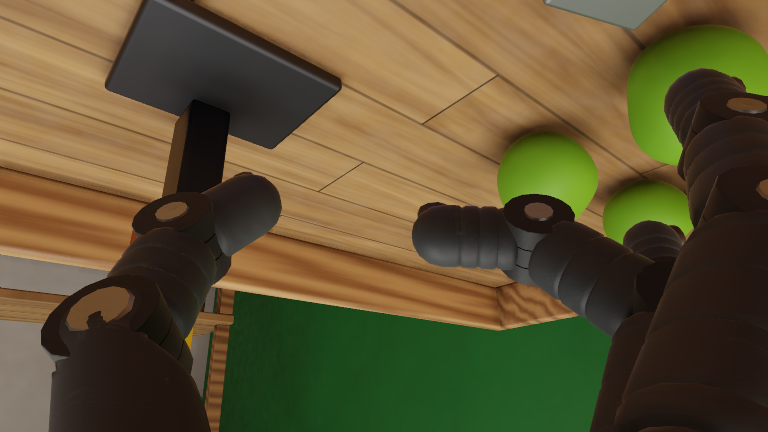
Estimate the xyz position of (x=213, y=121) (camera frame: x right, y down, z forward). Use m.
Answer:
(-0.188, -0.104, 0.510)

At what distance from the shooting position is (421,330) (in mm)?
1980

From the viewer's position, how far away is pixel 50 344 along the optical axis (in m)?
0.083

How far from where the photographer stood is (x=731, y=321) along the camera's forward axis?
4.9 cm

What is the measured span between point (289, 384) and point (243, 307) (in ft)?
3.042

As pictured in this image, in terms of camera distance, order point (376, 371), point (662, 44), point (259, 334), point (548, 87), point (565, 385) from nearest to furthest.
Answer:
point (662, 44) → point (548, 87) → point (565, 385) → point (376, 371) → point (259, 334)

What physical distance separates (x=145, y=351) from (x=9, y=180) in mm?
758

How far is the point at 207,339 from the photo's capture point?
13.624 feet

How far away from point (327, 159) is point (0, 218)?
453mm

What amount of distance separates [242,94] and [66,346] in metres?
0.459

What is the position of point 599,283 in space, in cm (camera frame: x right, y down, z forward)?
(4.2, 1.3, 9.1)

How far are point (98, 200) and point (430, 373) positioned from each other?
1.480 m

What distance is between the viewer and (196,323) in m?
2.056

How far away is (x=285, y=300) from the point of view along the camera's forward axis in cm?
294.7

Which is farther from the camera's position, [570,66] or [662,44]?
[570,66]

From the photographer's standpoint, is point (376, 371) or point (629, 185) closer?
point (629, 185)

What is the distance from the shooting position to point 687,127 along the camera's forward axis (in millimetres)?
102

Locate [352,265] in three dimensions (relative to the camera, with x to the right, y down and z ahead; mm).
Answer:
(-69, 109, 1018)

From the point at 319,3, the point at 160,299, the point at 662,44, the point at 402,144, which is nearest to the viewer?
the point at 160,299

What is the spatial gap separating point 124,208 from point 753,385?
2.739 feet

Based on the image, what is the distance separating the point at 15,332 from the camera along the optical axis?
3.297m

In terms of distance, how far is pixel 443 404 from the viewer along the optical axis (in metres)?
1.795

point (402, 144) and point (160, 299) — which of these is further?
point (402, 144)
